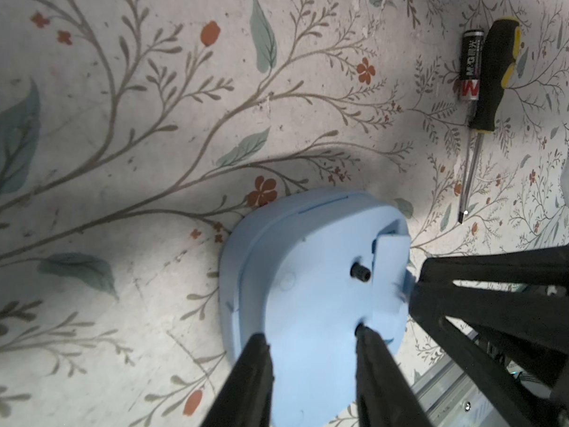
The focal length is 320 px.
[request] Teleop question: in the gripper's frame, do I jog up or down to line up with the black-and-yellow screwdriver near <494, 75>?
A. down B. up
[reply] B
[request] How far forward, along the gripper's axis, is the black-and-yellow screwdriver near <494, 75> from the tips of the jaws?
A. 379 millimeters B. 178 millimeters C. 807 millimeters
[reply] B
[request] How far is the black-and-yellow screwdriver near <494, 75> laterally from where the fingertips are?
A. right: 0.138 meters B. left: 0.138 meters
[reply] A
